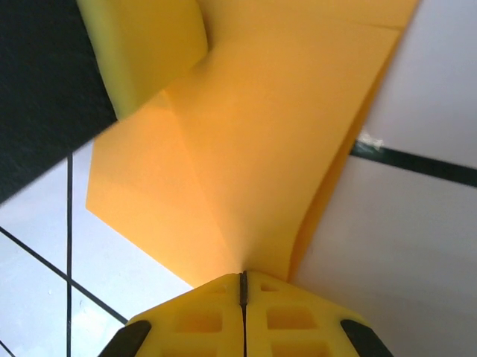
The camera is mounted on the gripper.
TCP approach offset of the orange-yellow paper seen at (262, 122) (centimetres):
1.4
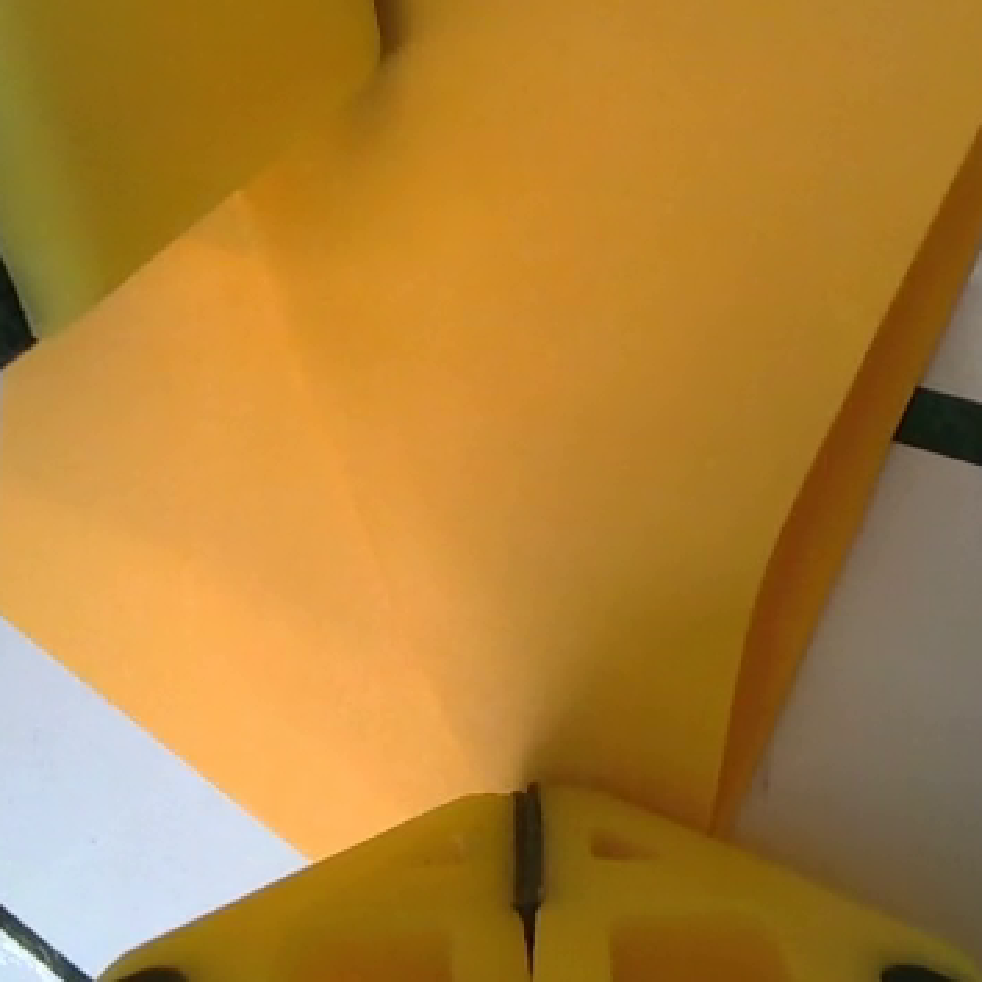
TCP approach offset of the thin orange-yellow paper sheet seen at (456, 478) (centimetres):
1.5
